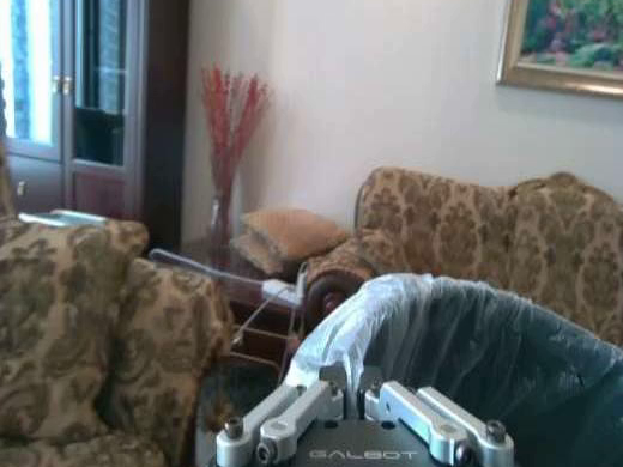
(1) Pixel 447,448 to the whitish liner located at 343,327, how far?
(A) 0.10 m
(B) 0.16 m
Solution: A
(2) depth of the whitish liner located at 343,327
(A) 0.76 m
(B) 0.21 m
(C) 0.40 m
Solution: B
(3) Quick one: depth of pixel 608,249?
(A) 0.69 m
(B) 1.72 m
(C) 1.09 m
Solution: B
(4) When you look at this photo, can you tell me which of the two, pixel 447,448 or pixel 459,207, is positioned farther away from the camera that took it?
(A) pixel 459,207
(B) pixel 447,448
Solution: A
(5) Which sits further from the lens, pixel 259,252 or pixel 161,134?
(A) pixel 259,252
(B) pixel 161,134
Solution: B
(6) Find the depth of pixel 552,17.
(A) 0.89 m
(B) 1.95 m
Solution: B
(7) What is the depth value of pixel 77,60?
(A) 2.12 m
(B) 1.04 m
Solution: A
